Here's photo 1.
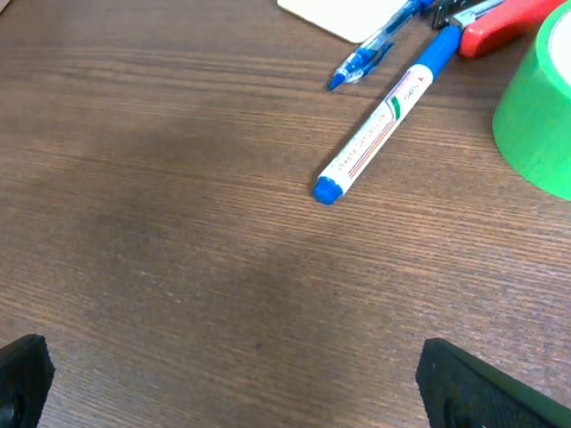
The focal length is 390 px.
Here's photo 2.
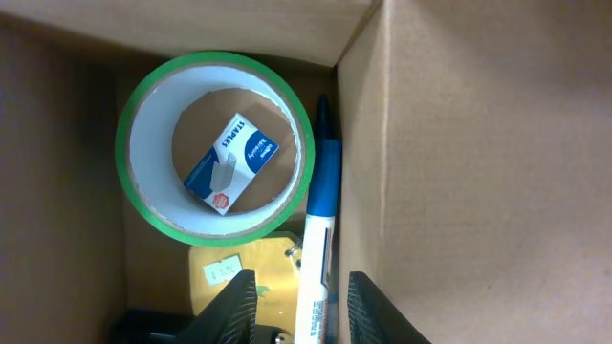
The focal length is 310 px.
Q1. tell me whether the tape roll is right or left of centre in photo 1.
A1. right

